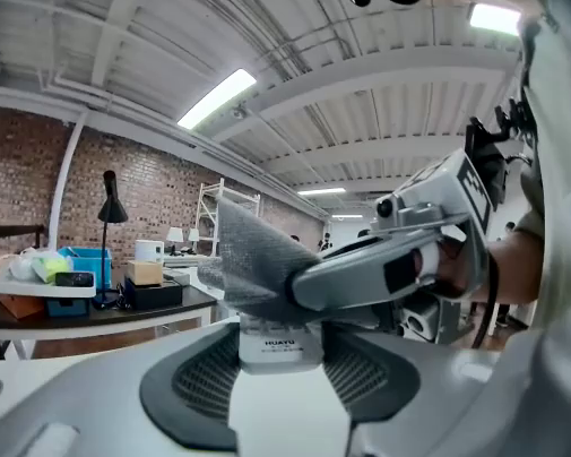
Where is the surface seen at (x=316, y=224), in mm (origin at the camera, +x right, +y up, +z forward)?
(1007, 136, 5602)

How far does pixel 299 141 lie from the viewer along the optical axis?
9.617 feet

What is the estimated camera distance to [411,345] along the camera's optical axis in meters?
0.064

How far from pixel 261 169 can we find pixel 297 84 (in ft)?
6.490

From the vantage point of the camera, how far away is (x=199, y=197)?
272.5cm

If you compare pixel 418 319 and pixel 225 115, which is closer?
pixel 418 319

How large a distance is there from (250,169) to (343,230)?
9.750 ft

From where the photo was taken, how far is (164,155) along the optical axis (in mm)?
2242

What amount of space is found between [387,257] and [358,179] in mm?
4563

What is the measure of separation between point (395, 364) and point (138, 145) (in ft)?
10.289

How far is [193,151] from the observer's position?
2642 millimetres

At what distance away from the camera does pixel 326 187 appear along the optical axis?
4.430 metres

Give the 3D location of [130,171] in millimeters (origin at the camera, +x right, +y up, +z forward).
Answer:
(-2162, 853, 1831)

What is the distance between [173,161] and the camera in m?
2.373

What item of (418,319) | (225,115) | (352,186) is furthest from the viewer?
(352,186)

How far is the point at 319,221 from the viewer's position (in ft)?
18.045

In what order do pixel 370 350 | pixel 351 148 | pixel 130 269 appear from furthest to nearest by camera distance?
pixel 351 148, pixel 130 269, pixel 370 350

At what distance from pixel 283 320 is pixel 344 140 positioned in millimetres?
3259

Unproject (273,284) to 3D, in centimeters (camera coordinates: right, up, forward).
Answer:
(-0.7, -3.4, 9.9)

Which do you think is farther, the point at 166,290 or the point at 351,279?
the point at 166,290

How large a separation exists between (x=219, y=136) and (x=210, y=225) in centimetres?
153.3

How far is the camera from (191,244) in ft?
8.494

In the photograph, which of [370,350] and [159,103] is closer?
[370,350]
